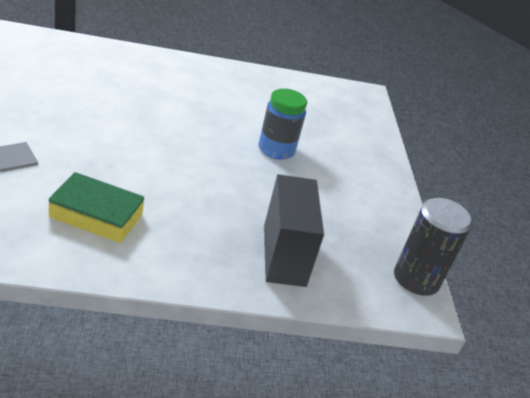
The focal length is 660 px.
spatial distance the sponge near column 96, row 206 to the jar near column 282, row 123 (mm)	322
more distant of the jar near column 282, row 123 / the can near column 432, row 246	jar
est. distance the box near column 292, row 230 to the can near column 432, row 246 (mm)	181
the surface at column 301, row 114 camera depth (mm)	1022
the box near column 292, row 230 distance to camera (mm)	792
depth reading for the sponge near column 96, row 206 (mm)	847
